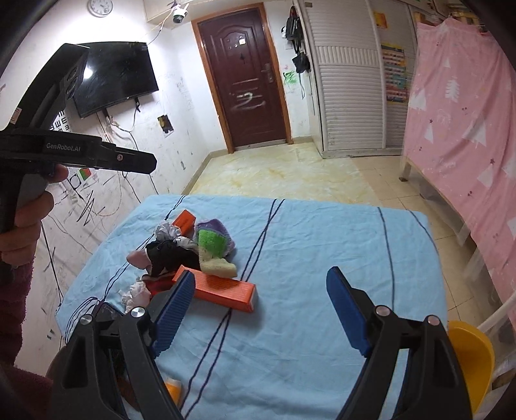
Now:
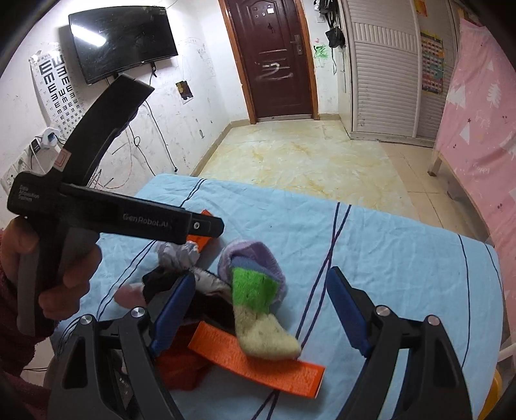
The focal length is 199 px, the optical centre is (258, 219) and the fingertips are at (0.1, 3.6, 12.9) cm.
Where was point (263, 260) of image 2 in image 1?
[217, 228]
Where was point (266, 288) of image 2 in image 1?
[218, 241]
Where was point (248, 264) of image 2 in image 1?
[207, 228]
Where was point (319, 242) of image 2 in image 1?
[259, 222]
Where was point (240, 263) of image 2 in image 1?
[203, 228]
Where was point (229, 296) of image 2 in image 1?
[197, 249]
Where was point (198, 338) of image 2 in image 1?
[179, 274]
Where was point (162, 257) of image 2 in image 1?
[158, 234]
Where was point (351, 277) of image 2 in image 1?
[279, 240]
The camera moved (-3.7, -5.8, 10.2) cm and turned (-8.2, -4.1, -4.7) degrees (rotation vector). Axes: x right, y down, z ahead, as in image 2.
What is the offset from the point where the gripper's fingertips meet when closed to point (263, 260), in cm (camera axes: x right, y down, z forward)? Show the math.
Same point in image 1: (217, 228)
Lens distortion: small
Without the rotation = (217, 228) rotated by (8.2, 4.1, 4.7) degrees = (232, 197)
Parallax in y = 197 − 260 = -63 px
Pixels from centre = 197 − 219 = -22 px
Depth = (focal length × move down − pixels from centre × move ahead) / parallax = (199 × (-5.8) − (-22) × 10.2) / (-63) = (-1154.2 − (-224.4)) / (-63) = -929.8 / (-63) = 14.8 cm
Right of the camera = (x − centre x) × depth / focal length = (263 − 258) × 14.8 / 199 = 0.4 cm
Down from the camera = (y − centre y) × depth / focal length = (260 − 219) × 14.8 / 199 = 3.0 cm
From the fingertips = (right, down, depth) − fingertips = (0.4, 3.0, 14.8) − (0.1, 3.6, 12.9) = (0.3, -0.6, 1.9) cm
Between the fingers? no
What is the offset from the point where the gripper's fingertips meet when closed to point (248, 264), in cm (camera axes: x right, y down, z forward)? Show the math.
Same point in image 1: (207, 228)
Lens distortion: small
Without the rotation = (207, 228) rotated by (8.2, 4.1, 4.7) degrees = (222, 196)
Parallax in y = 196 − 264 = -68 px
Pixels from centre = 196 − 219 = -23 px
Depth = (focal length × move down − pixels from centre × move ahead) / parallax = (199 × (-5.8) − (-23) × 10.2) / (-68) = (-1154.2 − (-234.6)) / (-68) = -919.6 / (-68) = 13.5 cm
Right of the camera = (x − centre x) × depth / focal length = (248 − 258) × 13.5 / 199 = -0.7 cm
Down from the camera = (y − centre y) × depth / focal length = (264 − 219) × 13.5 / 199 = 3.1 cm
From the fingertips = (right, down, depth) − fingertips = (-0.7, 3.1, 13.5) − (0.1, 3.6, 12.9) = (-0.8, -0.5, 0.6) cm
Between the fingers? maybe
